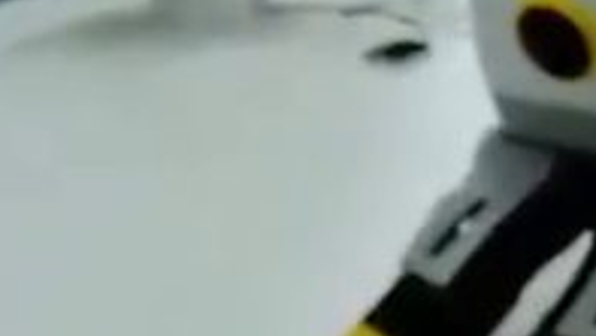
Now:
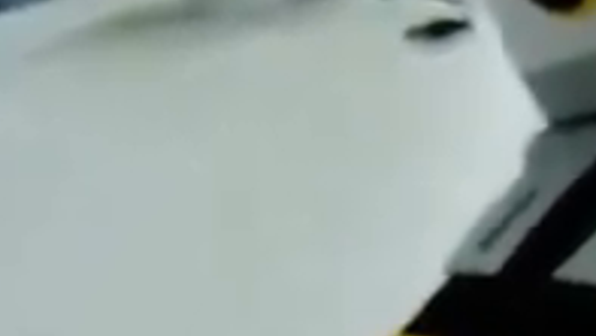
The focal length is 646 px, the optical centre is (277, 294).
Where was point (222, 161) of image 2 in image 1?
[197, 166]
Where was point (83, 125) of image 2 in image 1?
[59, 125]
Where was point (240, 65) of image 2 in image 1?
[208, 75]
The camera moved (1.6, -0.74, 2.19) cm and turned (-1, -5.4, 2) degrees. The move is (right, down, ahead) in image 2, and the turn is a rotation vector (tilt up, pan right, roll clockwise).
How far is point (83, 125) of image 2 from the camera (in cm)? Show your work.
Same point in image 1: (59, 125)
Lens distortion: too large to triangulate
Depth ≈ 43.0 cm
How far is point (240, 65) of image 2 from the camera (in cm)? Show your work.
Same point in image 1: (208, 75)
Lens distortion: too large to triangulate
Depth ≈ 54.6 cm
